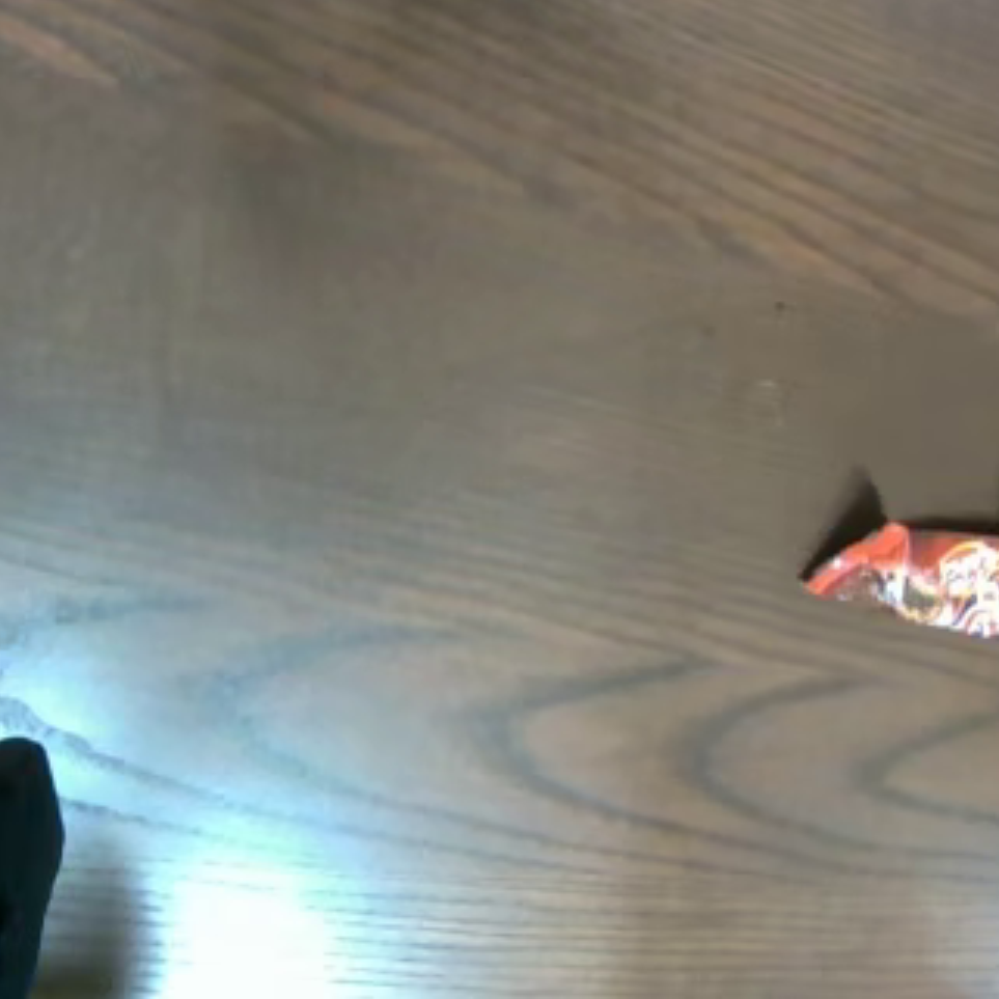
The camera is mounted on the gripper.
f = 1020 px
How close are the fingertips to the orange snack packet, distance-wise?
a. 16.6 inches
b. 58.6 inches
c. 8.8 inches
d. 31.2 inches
a. 16.6 inches
